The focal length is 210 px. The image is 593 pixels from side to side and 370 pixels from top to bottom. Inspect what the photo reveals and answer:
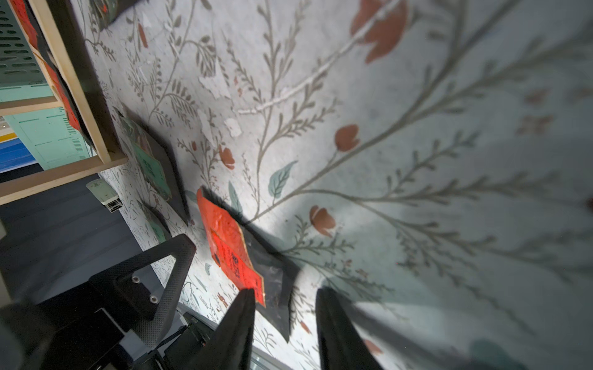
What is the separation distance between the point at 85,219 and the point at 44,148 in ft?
0.748

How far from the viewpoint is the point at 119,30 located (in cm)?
13.2

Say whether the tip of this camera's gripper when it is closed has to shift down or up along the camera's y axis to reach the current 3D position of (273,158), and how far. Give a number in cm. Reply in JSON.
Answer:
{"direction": "up", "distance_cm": 5.9}

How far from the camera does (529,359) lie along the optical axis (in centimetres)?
5.1

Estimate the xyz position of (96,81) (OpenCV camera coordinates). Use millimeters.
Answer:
(-195, -95, 212)

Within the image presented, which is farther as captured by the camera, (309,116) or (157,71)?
(157,71)

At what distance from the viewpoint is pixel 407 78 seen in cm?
4.5

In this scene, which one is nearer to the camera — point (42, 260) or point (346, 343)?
point (346, 343)

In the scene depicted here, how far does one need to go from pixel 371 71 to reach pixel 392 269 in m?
0.056

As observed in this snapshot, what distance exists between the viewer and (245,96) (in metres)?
0.080

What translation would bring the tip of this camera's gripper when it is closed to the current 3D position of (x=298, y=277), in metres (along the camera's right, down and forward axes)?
(0.005, -0.005, 0.011)

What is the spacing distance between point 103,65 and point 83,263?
0.634 metres

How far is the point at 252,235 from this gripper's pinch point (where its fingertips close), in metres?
0.039

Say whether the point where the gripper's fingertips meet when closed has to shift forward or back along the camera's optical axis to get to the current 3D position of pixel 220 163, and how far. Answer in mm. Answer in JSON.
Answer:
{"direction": "forward", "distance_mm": 18}

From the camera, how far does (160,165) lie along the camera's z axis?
6.46 inches

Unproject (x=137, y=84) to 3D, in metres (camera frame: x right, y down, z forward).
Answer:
(-0.106, -0.063, 0.146)

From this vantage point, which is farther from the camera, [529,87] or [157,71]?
[157,71]

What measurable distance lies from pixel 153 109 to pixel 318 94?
0.442 ft

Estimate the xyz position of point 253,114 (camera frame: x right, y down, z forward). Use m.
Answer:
(-0.014, -0.024, 0.082)

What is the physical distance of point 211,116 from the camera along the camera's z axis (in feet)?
0.332

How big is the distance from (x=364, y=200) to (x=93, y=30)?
0.746 feet

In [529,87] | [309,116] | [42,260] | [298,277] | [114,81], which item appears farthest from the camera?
[42,260]

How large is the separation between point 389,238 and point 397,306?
26 mm

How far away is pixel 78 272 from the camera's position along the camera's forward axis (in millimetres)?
556

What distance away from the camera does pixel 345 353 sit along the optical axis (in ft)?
0.210

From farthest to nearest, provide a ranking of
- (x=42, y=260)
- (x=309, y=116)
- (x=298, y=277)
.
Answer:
(x=42, y=260) → (x=298, y=277) → (x=309, y=116)

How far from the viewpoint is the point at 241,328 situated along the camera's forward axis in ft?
0.235
